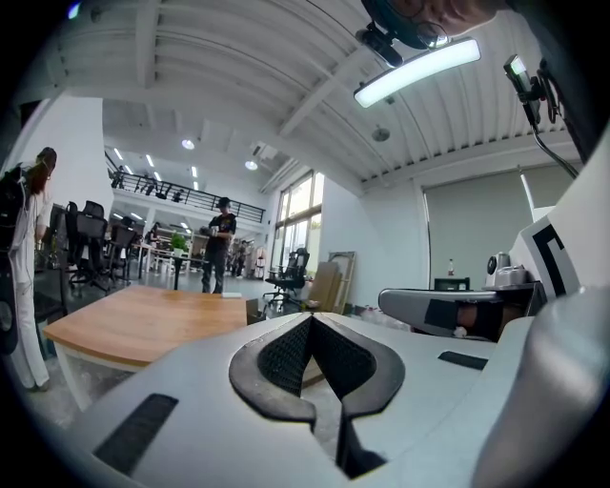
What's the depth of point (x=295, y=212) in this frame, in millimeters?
Roughly 5339 mm.

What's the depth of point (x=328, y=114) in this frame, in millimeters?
Roughly 1394 mm.

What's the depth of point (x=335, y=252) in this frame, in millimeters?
Roughly 3072 mm.

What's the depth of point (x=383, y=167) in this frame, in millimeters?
Roughly 2186 mm.

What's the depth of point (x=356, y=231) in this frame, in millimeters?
Roughly 2760 mm.

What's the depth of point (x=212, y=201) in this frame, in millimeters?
Roughly 5781 mm.

